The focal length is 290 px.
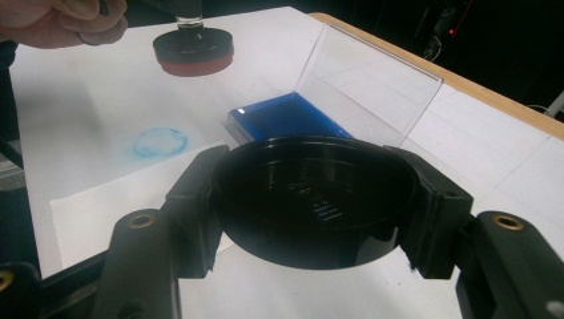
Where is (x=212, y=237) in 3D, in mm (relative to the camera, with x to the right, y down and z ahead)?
(-20, 22, 82)

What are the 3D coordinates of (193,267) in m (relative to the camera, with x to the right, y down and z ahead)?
(-0.023, 0.029, 0.077)

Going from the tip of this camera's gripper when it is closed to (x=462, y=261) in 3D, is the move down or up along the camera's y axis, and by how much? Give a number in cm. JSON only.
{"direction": "down", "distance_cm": 1.9}

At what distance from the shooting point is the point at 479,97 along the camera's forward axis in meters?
0.428

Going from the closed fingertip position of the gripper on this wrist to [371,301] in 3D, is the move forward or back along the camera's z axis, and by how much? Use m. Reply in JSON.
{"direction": "forward", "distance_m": 0.071}

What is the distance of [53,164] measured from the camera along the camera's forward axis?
0.245 m

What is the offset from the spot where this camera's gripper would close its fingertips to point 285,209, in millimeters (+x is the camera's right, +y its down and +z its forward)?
(-7, 12, -6)

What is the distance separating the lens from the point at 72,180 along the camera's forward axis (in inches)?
9.20

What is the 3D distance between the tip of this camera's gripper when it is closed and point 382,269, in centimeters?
12.8

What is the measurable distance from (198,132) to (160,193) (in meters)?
0.082

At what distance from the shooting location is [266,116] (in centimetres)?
29.8

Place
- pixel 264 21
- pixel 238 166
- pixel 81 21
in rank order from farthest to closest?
pixel 264 21, pixel 81 21, pixel 238 166

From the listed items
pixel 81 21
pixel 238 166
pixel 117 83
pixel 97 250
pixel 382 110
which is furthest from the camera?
pixel 117 83

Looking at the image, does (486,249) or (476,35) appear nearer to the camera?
(486,249)

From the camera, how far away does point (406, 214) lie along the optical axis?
3.14 inches

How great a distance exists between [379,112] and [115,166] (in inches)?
9.42

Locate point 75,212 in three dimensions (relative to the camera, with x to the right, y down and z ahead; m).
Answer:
(-0.152, 0.039, 0.212)

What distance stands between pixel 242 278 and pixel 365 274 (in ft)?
0.271

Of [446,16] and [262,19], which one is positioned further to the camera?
[446,16]

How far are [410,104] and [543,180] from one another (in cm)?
17.1

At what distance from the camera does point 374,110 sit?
10.57 inches

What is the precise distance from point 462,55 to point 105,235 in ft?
6.677

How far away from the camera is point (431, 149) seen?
305 mm

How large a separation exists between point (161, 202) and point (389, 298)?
0.177 m

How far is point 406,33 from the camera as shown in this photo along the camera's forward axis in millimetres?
1634

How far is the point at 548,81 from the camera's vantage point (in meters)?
1.348

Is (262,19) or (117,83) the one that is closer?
(117,83)
